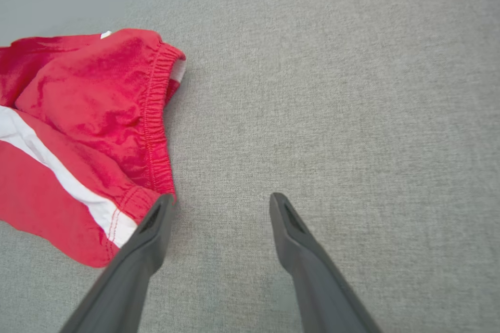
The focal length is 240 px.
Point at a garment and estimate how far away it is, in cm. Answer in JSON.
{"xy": [68, 131], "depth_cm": 19.8}
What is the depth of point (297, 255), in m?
0.078
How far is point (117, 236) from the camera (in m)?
0.133
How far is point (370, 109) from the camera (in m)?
0.153
